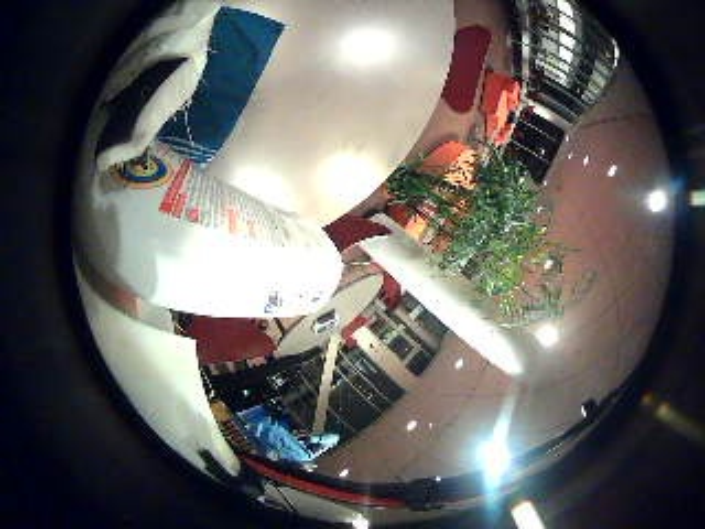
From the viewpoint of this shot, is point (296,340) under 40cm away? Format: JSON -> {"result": false}
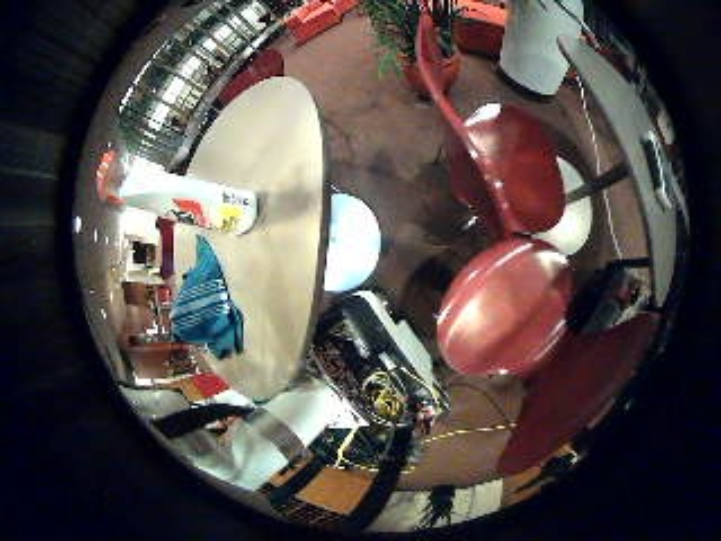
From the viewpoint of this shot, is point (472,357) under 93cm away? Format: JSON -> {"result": true}
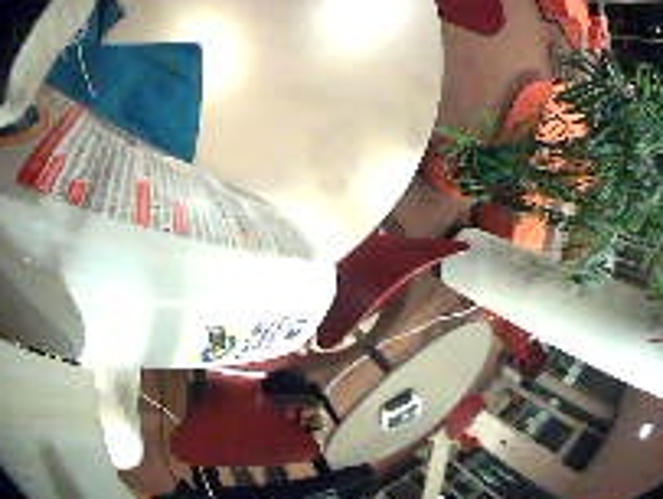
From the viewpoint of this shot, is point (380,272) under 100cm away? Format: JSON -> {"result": true}
